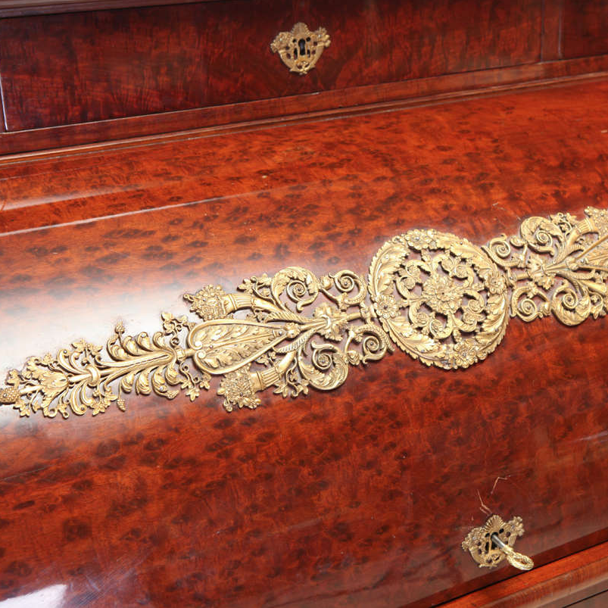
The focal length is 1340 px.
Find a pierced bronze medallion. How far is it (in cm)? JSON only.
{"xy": [378, 313], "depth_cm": 106.1}
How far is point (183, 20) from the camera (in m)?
1.116
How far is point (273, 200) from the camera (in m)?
1.078
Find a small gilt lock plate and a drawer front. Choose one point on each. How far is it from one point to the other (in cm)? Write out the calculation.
Small gilt lock plate: pixel (497, 543), depth ≈ 110.1 cm
Drawer front: pixel (245, 57), depth ≈ 115.1 cm
Difference in the image plane ≈ 45.8 cm
Depth difference = 115.1 - 110.1 = 5.0 cm
Straight-line distance = √(difference in the image plane² + depth difference²) = √(45.8² + 5.0²) = 46.1 cm
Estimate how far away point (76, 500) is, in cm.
96.4
